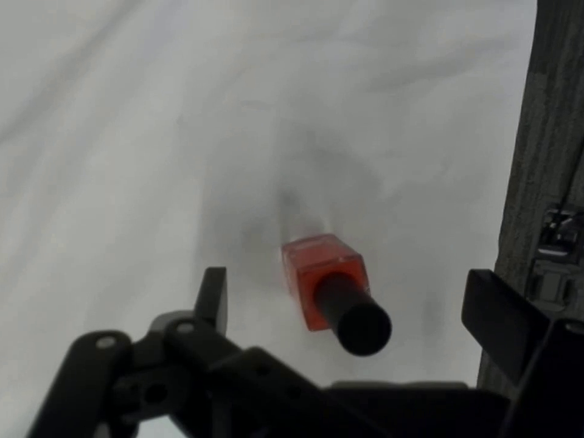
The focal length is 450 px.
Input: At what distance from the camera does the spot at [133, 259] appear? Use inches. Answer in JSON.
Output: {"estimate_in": 8}
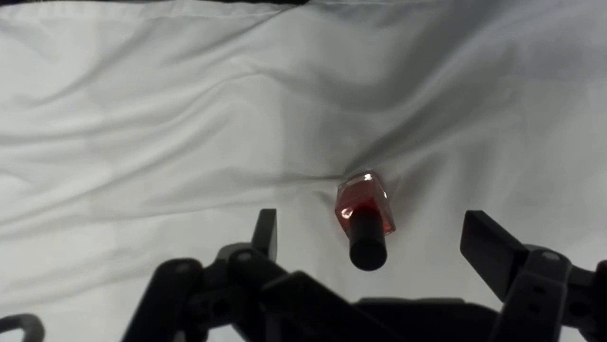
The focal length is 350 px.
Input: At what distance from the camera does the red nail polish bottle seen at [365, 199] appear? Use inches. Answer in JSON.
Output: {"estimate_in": 7}
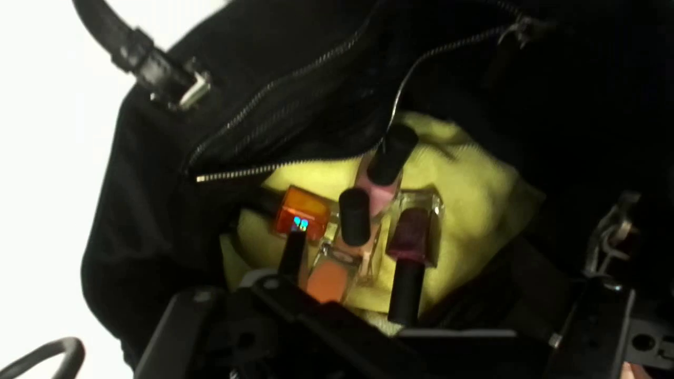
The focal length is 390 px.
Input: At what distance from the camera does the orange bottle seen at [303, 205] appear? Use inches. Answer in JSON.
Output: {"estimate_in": 10}
